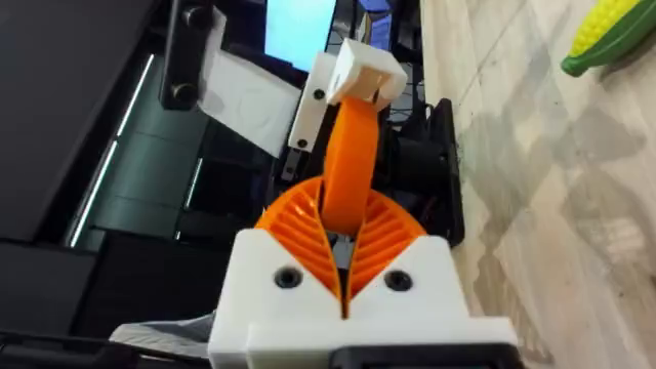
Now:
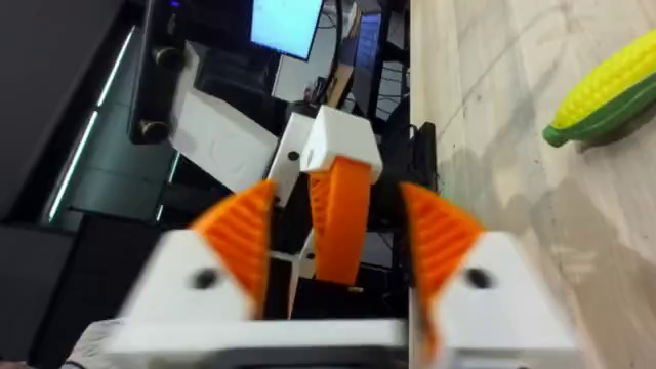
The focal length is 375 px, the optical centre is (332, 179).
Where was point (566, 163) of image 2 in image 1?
[586, 95]
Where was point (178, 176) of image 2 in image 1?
[195, 201]
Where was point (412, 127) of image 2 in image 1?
[428, 107]
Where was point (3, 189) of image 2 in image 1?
[29, 212]
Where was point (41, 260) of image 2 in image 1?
[65, 281]
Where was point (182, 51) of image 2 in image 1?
[211, 11]
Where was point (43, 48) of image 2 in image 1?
[68, 79]
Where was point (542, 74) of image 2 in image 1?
[555, 23]
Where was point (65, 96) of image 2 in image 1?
[87, 123]
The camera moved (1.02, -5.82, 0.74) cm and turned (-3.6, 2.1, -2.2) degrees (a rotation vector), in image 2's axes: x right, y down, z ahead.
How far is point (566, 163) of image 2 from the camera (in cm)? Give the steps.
In image 1: (586, 95)
Lens distortion: small
With the camera's turn undone = (586, 95) rotated by (3.6, -2.1, 2.2) degrees = (573, 82)
Disparity in y = 82 - 163 = -81 px
Pixels from centre = 82 - 179 = -97 px
Depth = (focal length * move down - pixels from centre * move ahead) / disparity = (375 * (-5.82) - (-97) * 0.74) / (-81) = (-2182.5 - (-71.78)) / (-81) = -2110.72 / (-81) = 26.1 cm
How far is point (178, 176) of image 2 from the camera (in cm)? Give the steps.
In image 1: (195, 201)
Lens distortion: small
With the camera's turn undone = (195, 201) rotated by (3.6, -2.1, 2.2) degrees = (179, 172)
Disparity in y = 172 - 176 = -4 px, too small to triangulate
Depth by eye ~ 405.1 cm
